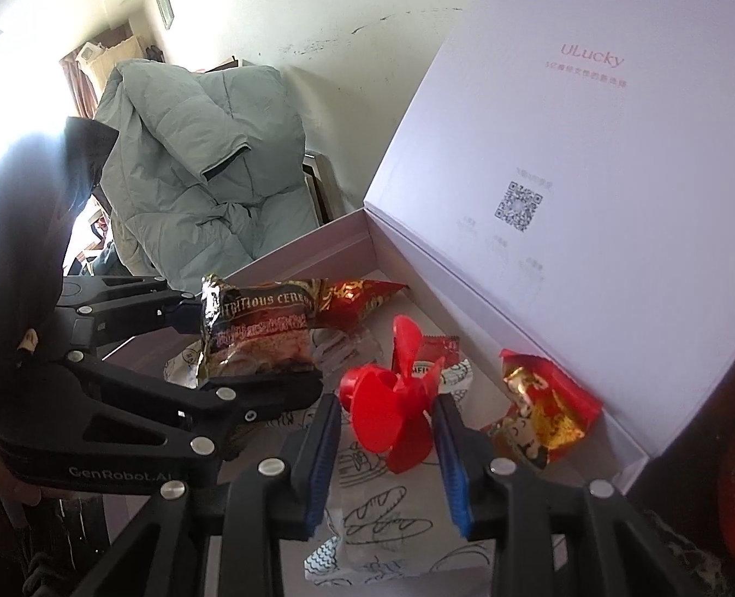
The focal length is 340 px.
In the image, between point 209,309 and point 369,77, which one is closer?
point 209,309

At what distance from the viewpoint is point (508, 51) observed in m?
0.137

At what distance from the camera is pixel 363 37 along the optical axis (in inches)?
15.90

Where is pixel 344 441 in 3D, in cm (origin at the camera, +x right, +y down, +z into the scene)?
(-0.9, 5.4, 12.0)

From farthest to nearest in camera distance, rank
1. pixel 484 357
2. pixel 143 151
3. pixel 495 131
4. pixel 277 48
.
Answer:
pixel 277 48 → pixel 143 151 → pixel 484 357 → pixel 495 131

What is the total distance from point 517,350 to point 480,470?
0.083 m

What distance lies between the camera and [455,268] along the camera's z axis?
16.5cm

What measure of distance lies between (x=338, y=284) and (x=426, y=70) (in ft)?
1.160

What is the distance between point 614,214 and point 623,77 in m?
0.068

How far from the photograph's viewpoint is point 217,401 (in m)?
0.103

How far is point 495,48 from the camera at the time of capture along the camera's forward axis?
0.144 metres

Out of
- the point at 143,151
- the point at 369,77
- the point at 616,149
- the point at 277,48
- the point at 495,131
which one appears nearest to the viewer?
the point at 616,149

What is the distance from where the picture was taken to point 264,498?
0.062 metres

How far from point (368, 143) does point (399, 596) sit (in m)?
0.626

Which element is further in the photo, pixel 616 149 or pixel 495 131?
pixel 495 131

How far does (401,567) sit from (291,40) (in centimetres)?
80.1

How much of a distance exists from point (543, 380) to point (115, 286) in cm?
21.7

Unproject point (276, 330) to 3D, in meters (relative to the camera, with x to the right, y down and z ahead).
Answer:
(-0.041, 0.014, 0.145)

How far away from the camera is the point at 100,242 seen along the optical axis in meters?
2.075

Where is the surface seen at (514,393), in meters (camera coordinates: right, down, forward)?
(0.063, 0.041, 0.131)

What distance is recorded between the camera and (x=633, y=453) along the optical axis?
8.7 cm

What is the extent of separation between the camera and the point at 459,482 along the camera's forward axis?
68mm

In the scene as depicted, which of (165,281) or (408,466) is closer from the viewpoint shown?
(408,466)
